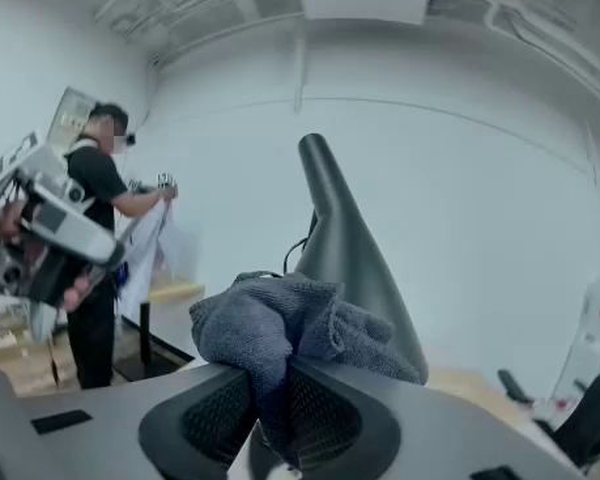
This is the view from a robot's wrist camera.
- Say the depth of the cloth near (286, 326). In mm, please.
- around 98 mm
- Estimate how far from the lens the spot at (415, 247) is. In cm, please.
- around 106.5 cm
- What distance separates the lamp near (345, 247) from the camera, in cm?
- around 18.2 cm
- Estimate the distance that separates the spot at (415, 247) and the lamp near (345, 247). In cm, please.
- around 107.4 cm
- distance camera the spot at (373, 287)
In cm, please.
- around 15.7 cm
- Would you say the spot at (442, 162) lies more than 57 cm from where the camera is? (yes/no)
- yes
